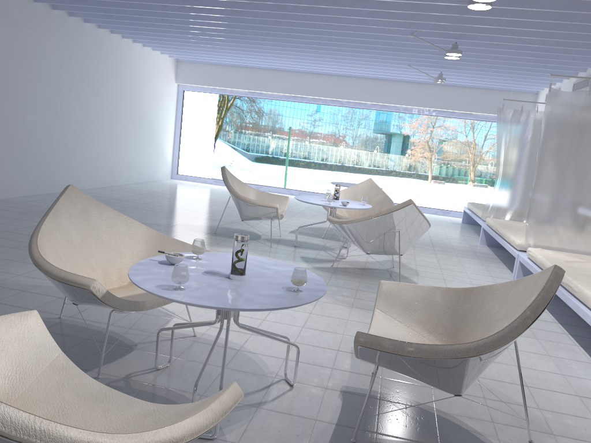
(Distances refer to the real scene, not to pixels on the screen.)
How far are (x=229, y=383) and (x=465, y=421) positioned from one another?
1.06 meters

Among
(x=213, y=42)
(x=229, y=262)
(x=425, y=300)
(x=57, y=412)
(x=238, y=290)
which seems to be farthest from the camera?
(x=213, y=42)

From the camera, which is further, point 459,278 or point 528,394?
point 459,278

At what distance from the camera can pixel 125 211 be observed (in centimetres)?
642

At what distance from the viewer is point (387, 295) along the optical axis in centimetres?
257

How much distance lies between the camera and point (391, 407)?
7.52 feet

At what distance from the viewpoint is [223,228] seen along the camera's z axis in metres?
6.06

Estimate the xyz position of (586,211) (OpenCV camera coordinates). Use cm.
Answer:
(268, -9, 472)

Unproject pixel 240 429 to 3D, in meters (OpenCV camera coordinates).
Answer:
(-0.21, 0.81, 1.99)

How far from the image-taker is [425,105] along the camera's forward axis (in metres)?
9.66

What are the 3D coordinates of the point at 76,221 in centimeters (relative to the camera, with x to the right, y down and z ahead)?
(-115, 0, 268)

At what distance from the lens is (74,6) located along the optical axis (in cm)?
669

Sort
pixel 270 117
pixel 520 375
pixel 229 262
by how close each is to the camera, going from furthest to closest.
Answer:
pixel 270 117
pixel 229 262
pixel 520 375

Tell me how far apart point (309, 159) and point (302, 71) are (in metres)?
2.50

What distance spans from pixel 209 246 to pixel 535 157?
453 cm

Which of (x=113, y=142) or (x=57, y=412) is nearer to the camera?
(x=57, y=412)

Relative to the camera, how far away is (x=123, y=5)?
20.3 feet

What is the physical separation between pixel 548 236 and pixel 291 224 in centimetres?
325

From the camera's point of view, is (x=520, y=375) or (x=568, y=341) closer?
(x=520, y=375)

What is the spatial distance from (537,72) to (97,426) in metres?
7.58

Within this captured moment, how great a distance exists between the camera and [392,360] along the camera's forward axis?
1.85 meters

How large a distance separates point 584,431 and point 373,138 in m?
9.83

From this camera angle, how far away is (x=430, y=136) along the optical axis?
37.5 feet
